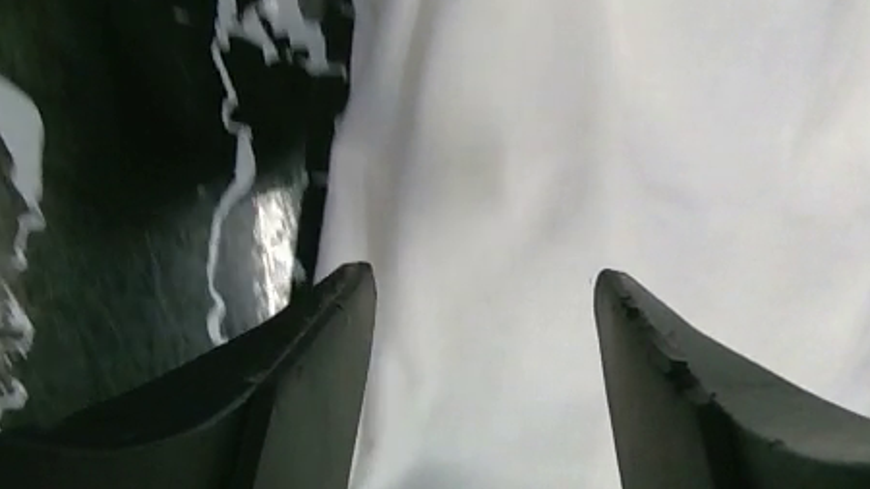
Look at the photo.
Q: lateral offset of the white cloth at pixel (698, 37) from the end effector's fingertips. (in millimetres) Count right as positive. +53
